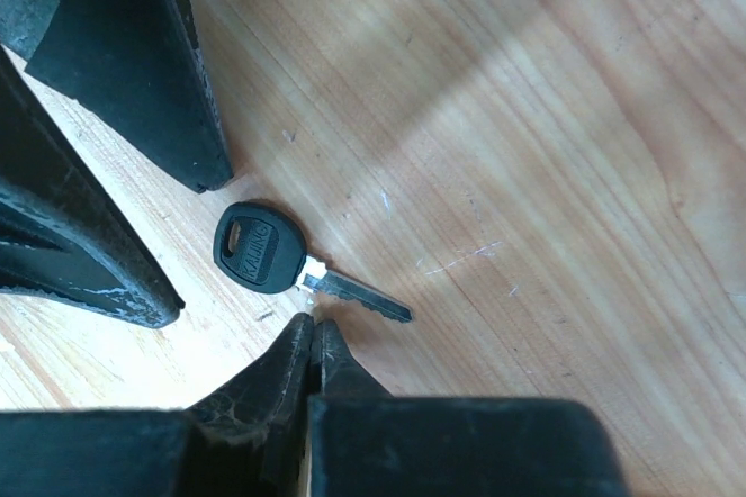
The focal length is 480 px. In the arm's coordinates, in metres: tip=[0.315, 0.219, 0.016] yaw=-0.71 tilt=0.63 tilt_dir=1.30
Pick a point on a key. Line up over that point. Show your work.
Key: at (260, 253)
Where the gripper would land: (318, 321)
Offset right in the image: about -0.017 m
Offset up in the image: about 0.023 m
Image right, in the arm's axes = (cos(yaw), sin(yaw)) = (cos(-0.71), sin(-0.71)) = (0.758, -0.652)
Image up, in the arm's axes = (-sin(yaw), cos(yaw)) = (0.652, 0.758)
Move = offset right * image right + offset up * image up = -0.017 * (0.758, -0.652) + 0.023 * (0.652, 0.758) = (0.002, 0.029) m
New position = tip + move = (0.315, 0.219) + (0.002, 0.029) = (0.317, 0.248) m
Length of the move = sqrt(0.002^2 + 0.029^2) = 0.029 m
Lined up already (within 0.02 m)? 0.029 >= 0.02, so no
